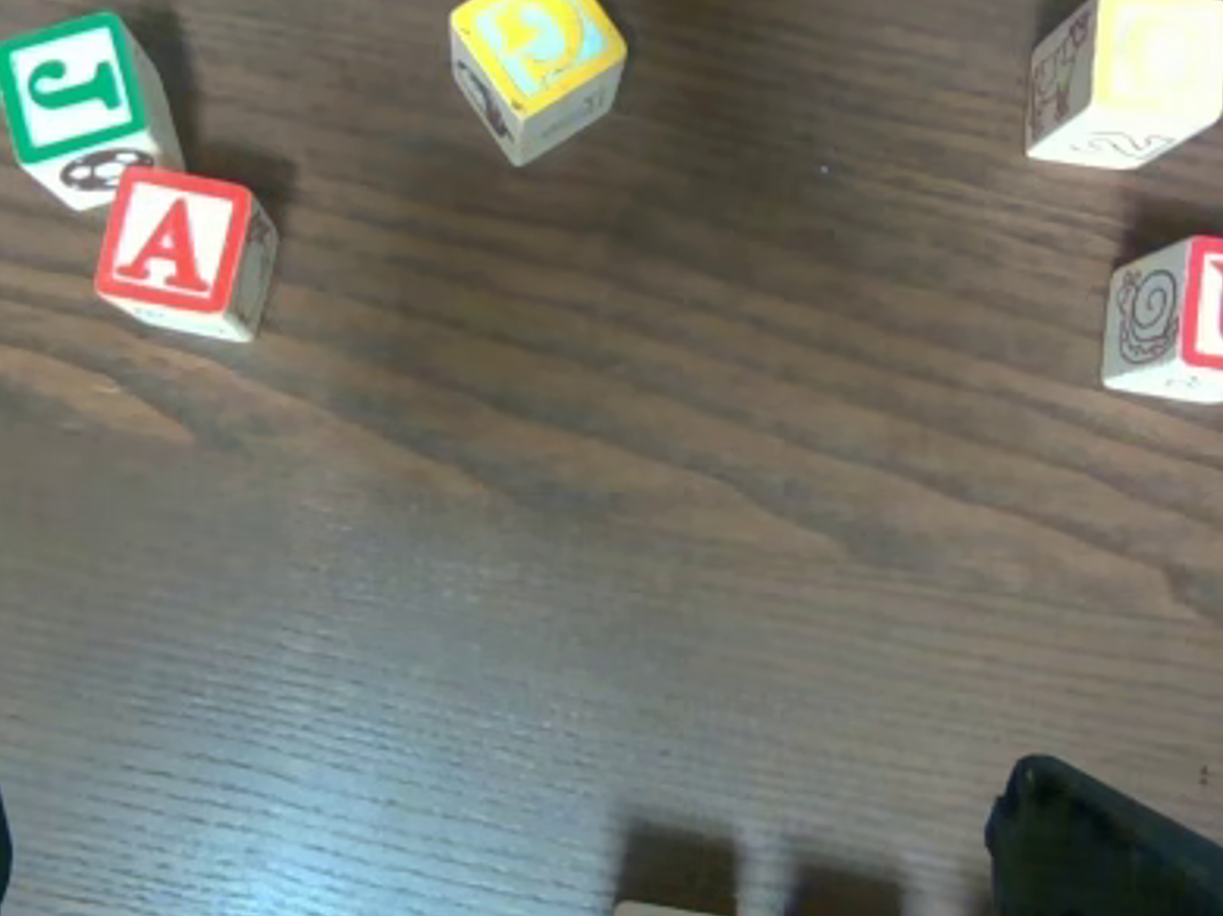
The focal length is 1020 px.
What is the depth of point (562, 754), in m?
0.245
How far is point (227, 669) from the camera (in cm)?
24.7
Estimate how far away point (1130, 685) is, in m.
0.245
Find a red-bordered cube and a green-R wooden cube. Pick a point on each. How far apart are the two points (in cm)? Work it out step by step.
Red-bordered cube: at (186, 255), depth: about 22.3 cm
Green-R wooden cube: at (83, 95), depth: about 22.6 cm
Gap in the image plane: about 4.4 cm
Depth gap = 22.6 - 22.3 = 0.3 cm
Straight-line distance = sqrt(gap in the image plane^2 + depth gap^2) = sqrt(4.4^2 + 0.3^2) = 4.4 cm
